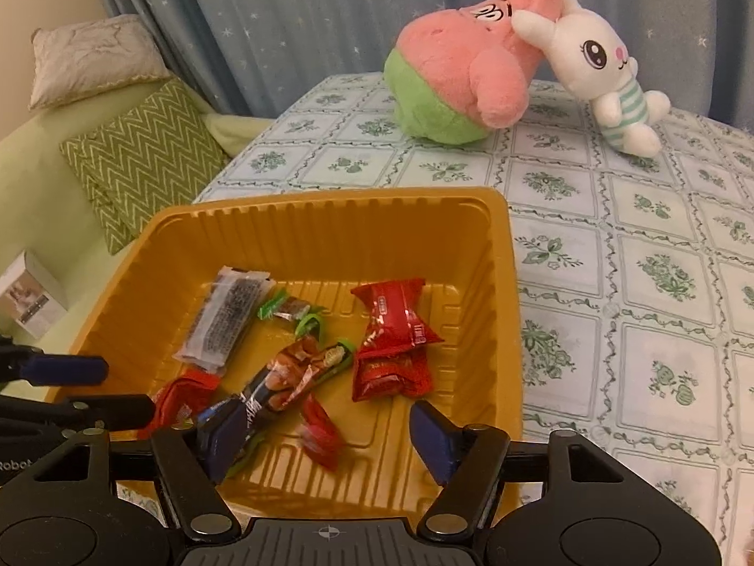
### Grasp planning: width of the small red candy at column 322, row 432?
2.2 cm

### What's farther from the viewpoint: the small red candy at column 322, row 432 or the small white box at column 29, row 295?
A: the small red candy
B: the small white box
B: the small white box

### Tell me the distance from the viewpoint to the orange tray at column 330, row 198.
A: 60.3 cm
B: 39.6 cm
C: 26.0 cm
C: 26.0 cm

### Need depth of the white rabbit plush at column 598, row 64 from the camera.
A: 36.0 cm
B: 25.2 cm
B: 25.2 cm

